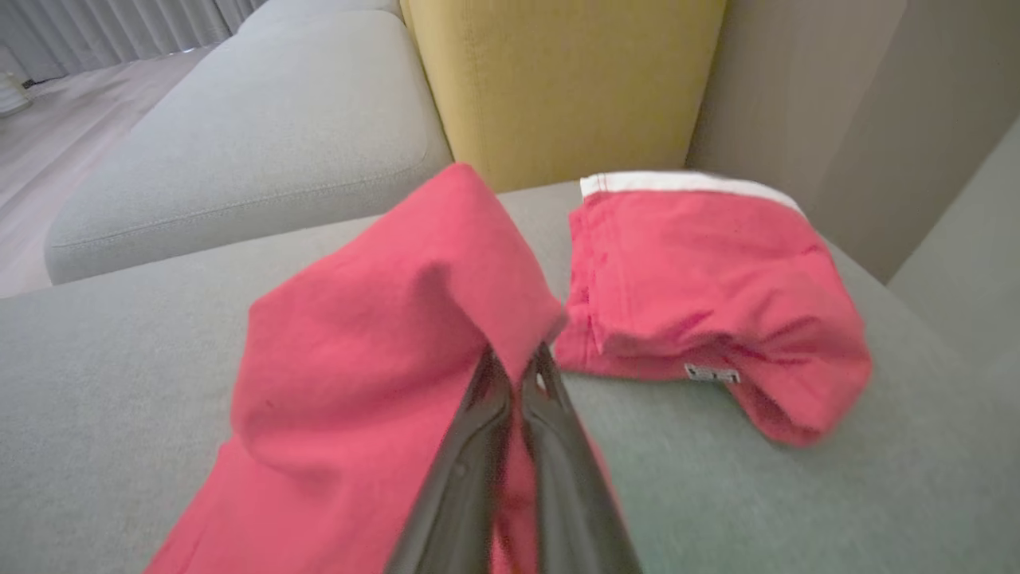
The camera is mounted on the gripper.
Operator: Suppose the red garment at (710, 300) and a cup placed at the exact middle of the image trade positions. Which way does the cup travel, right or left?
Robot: right
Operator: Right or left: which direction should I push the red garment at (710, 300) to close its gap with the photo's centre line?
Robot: left
